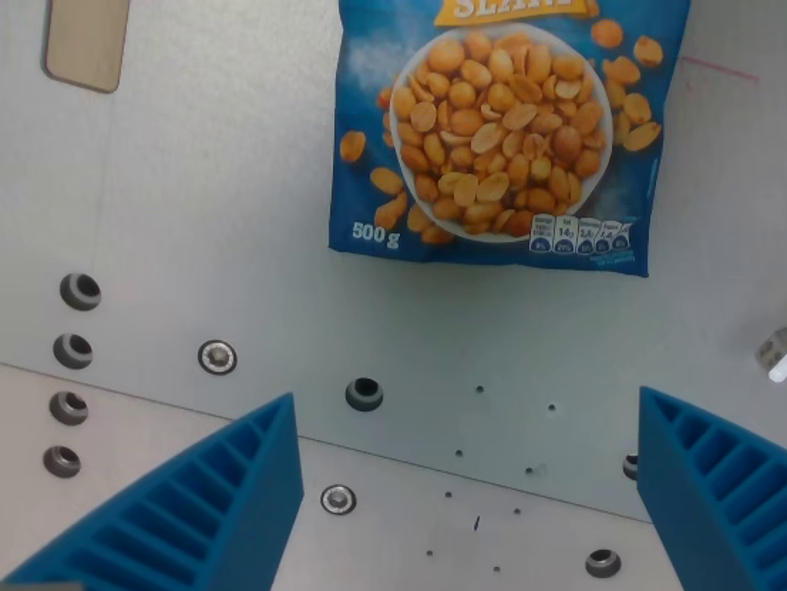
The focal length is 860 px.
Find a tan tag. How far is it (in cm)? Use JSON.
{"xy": [88, 43], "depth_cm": 35.4}
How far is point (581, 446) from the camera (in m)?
0.436
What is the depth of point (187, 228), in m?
0.388
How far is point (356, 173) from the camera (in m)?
0.362
